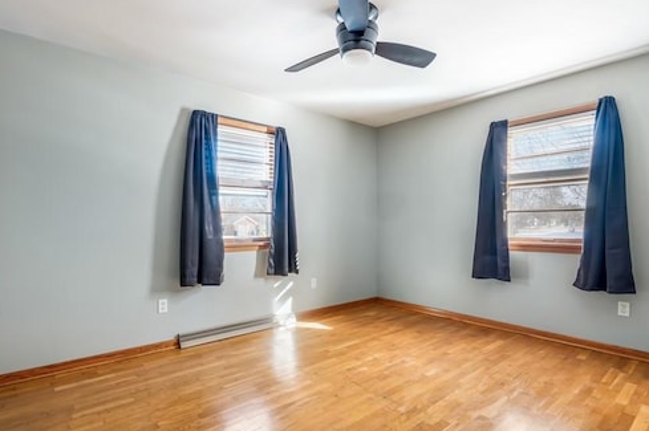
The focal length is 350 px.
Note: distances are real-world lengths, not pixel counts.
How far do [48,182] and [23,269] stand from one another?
0.67 meters

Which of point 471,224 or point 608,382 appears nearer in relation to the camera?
point 608,382

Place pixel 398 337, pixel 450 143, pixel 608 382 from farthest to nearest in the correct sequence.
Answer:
pixel 450 143 > pixel 398 337 > pixel 608 382

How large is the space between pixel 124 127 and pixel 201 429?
8.16 ft

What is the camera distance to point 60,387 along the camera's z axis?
7.96 feet

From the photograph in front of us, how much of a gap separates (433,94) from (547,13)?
1505 millimetres

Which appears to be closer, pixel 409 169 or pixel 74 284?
pixel 74 284

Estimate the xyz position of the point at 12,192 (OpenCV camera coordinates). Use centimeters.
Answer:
(-225, -15, 258)

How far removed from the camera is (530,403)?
2124mm

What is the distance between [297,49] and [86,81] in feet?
5.66

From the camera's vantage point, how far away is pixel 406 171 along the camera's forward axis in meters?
4.72

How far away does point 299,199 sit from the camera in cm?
426

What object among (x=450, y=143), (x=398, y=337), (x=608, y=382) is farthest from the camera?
(x=450, y=143)

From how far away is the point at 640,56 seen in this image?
2.91m

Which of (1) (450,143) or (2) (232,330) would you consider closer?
(2) (232,330)

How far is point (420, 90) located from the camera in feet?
12.2

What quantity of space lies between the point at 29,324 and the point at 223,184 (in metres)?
1.92

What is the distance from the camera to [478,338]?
337 cm

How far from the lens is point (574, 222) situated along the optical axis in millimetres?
3233

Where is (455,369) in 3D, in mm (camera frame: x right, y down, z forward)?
(1035, 1211, 2651)

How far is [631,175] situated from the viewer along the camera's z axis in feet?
9.54

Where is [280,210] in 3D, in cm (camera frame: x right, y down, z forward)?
(-48, -5, 391)

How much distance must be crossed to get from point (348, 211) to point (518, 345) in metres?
2.53
